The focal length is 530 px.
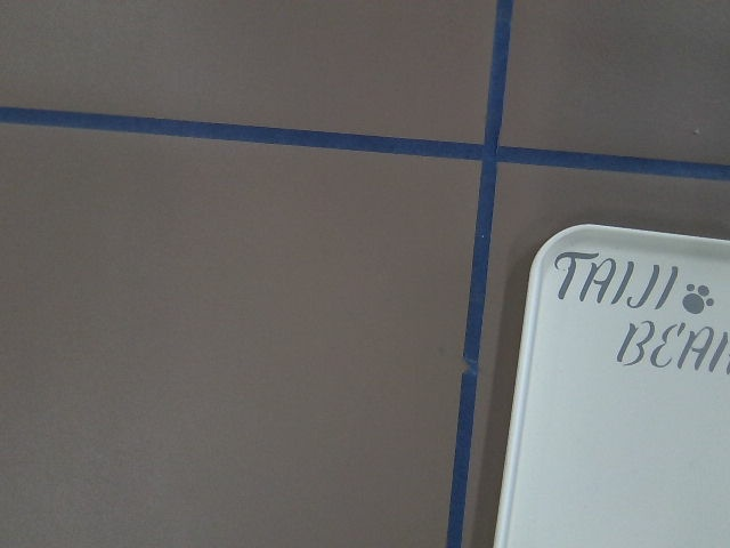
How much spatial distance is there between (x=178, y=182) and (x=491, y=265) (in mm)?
205

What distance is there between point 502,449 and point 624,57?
25.8 centimetres

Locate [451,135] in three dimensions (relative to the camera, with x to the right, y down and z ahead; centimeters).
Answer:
(5.4, -8.9, 33.2)

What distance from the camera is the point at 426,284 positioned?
33.8 cm

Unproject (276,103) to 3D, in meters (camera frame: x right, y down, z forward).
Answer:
(-0.056, -0.109, 0.332)

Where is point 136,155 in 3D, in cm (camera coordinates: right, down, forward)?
(-14.5, -7.6, 33.5)

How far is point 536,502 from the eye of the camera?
1.124 ft

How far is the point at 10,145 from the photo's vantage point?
335 millimetres

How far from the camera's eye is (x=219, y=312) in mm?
341

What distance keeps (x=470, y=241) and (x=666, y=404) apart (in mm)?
164

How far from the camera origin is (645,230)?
13.07 inches

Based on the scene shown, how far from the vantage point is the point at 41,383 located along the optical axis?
345 mm

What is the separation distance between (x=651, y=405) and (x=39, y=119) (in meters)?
0.430

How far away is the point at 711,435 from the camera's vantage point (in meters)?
0.341

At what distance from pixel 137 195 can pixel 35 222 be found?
0.223 feet

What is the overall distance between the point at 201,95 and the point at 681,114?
0.986 ft

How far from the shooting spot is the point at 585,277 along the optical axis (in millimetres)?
335

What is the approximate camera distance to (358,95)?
331 millimetres
